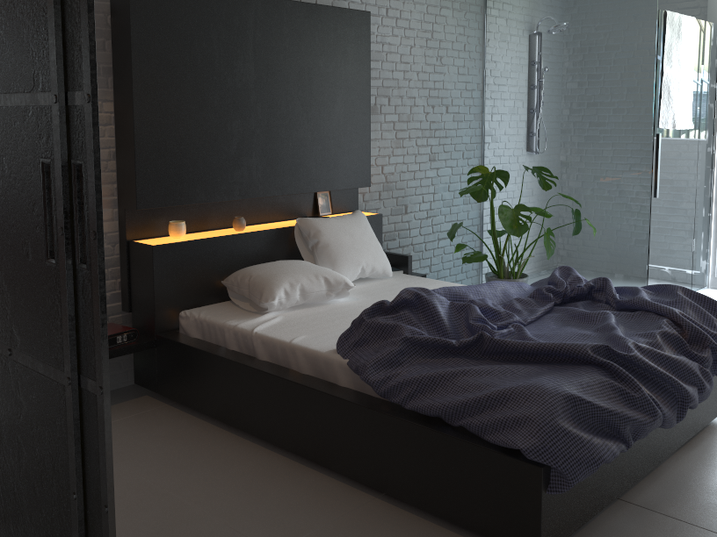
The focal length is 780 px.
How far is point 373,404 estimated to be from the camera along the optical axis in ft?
9.57

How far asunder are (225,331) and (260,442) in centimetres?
54

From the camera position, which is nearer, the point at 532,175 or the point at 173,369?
the point at 173,369

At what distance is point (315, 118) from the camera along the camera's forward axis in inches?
179

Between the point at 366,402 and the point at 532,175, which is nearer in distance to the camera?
the point at 366,402

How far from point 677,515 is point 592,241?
10.2ft

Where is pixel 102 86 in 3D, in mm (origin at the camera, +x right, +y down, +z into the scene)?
(-1252, -891, 3765)

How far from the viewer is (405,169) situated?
550cm

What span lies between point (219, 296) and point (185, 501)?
4.50 ft

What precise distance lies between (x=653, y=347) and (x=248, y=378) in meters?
1.65

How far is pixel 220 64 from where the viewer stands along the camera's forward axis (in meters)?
4.02

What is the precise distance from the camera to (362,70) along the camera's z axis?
4787 millimetres

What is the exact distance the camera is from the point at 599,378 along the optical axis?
263 cm

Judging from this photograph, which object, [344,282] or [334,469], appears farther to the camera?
[344,282]

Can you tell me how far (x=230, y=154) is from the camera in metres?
4.15

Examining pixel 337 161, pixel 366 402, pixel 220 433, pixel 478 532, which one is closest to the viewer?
pixel 478 532

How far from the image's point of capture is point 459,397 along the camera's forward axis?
2.67 meters

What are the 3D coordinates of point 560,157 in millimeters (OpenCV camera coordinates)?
(1501, -825, 5693)

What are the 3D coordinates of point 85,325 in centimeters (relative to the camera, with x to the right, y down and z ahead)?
(-70, 15, 204)

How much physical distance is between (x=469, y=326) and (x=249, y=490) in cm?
105

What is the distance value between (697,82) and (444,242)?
2.23 m

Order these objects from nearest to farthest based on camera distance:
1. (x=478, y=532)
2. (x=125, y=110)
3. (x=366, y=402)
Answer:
(x=478, y=532) → (x=366, y=402) → (x=125, y=110)

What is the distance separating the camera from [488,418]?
8.39 feet
